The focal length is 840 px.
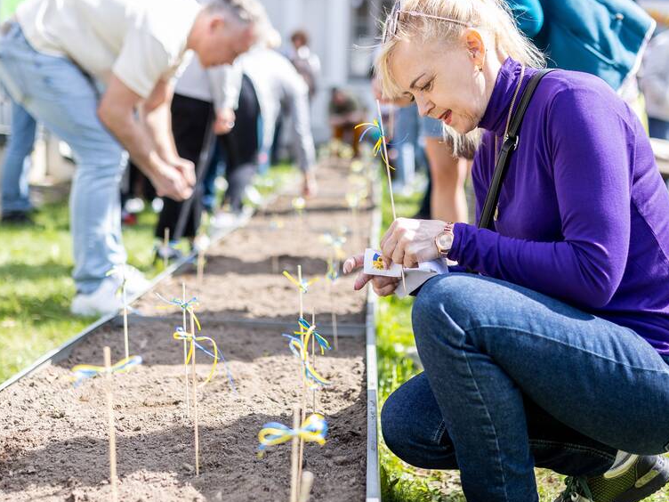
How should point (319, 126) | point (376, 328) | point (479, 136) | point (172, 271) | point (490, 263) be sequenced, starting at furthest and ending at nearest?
1. point (319, 126)
2. point (172, 271)
3. point (376, 328)
4. point (479, 136)
5. point (490, 263)

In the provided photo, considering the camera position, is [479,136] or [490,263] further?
[479,136]

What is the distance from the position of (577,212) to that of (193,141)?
3.74m

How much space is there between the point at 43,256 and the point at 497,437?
3.85 metres

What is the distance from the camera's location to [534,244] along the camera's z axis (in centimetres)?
176

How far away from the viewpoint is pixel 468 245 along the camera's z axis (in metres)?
1.83

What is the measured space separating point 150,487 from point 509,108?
1190 millimetres

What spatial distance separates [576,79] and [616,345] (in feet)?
1.87

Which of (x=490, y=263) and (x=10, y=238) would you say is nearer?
(x=490, y=263)

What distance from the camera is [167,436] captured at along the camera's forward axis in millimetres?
2248

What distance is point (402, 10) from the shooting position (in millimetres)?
1915

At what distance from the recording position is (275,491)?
1904 mm

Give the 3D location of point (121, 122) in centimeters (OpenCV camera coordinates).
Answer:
(-88, -53, 345)

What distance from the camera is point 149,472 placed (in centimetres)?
202

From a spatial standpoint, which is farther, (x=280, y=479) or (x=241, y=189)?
(x=241, y=189)

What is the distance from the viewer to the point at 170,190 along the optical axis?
3797 millimetres

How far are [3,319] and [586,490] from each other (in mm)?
2614

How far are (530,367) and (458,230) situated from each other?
1.11ft

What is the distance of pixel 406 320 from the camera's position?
3805 millimetres

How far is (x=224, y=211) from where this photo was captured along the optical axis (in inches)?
246

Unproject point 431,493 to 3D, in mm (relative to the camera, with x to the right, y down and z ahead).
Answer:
(259, 645, 2248)

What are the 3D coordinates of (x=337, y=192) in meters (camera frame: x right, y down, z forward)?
(0.03, -0.58, 8.35)

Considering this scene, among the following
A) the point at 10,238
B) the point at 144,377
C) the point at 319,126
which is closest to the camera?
the point at 144,377
